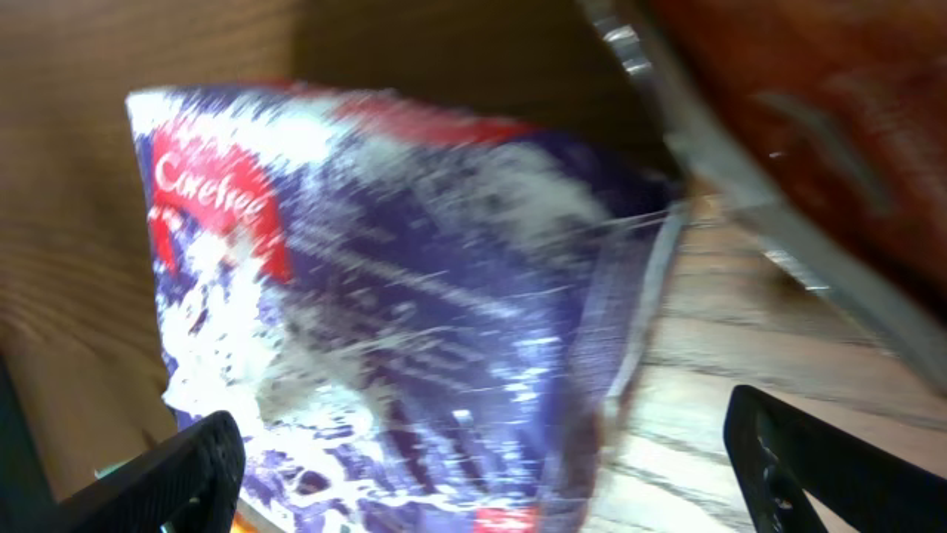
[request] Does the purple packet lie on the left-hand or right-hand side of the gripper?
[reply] Left.
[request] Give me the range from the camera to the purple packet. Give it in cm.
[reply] 9 cm.
